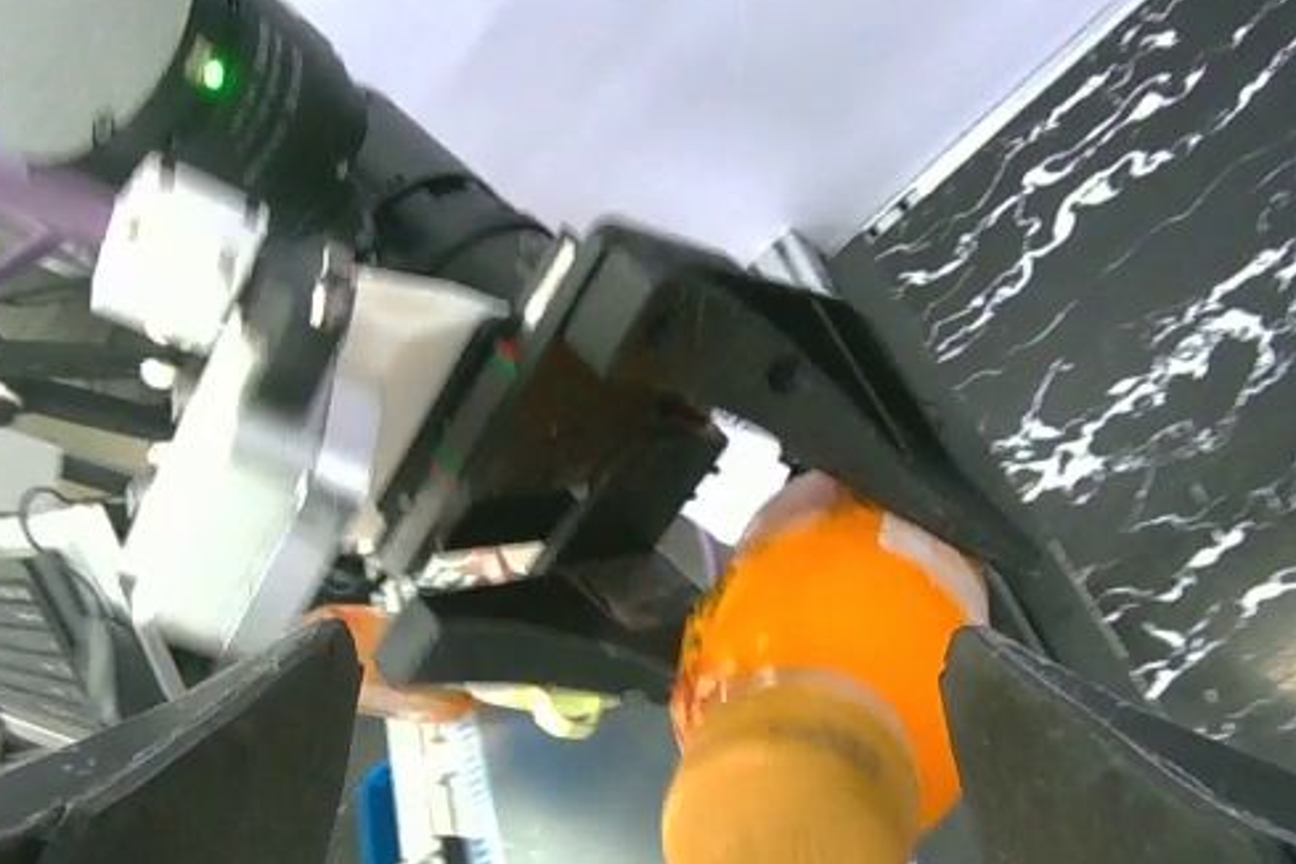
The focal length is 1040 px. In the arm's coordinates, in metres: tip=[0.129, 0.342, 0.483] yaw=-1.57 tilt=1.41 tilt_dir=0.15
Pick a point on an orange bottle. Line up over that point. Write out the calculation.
Orange bottle: at (814, 775)
Where the gripper would land: (784, 690)
Gap right in the picture: about 0.009 m
Gap up in the picture: about -0.016 m
Picture right, in the arm's axes = (cos(yaw), sin(yaw)) = (cos(-1.57), sin(-1.57)) = (0.001, -1.000)
Picture up, in the arm's axes = (-sin(yaw), cos(yaw)) = (1.000, 0.001)
Move = gap right * picture right + gap up * picture up = 0.009 * (0.001, -1.000) + (-0.016) * (1.000, 0.001) = (-0.016, -0.009) m
Goal = tip + move = (0.129, 0.342) + (-0.016, -0.009) = (0.113, 0.333) m
Length of the move = sqrt((-0.016)^2 + (-0.009)^2) = 0.018 m
Lined up already (within 0.02 m)? 0.018 < 0.02, so yes
